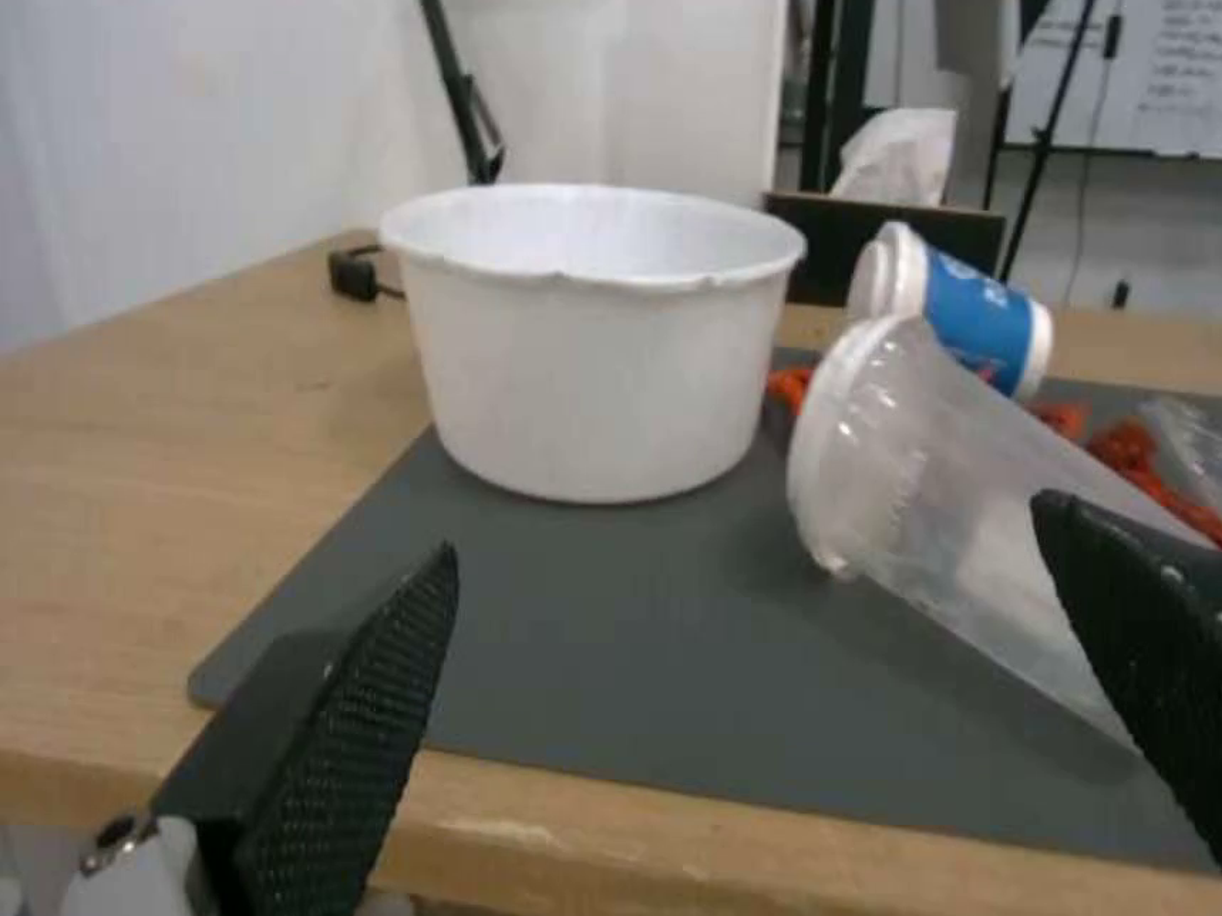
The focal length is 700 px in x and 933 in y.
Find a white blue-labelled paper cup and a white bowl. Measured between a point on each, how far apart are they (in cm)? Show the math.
White blue-labelled paper cup: pixel (993, 327), depth ~ 44.8 cm
White bowl: pixel (595, 325), depth ~ 29.5 cm
Offset across the image ~ 23.9 cm
Depth offset = 44.8 - 29.5 = 15.3 cm
Total distance = sqrt(offset across the image**2 + depth offset**2) = sqrt(23.9**2 + 15.3**2) = 28.4 cm
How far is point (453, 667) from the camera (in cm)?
24.6
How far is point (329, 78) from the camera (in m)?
0.779
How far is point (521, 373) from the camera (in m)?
0.309
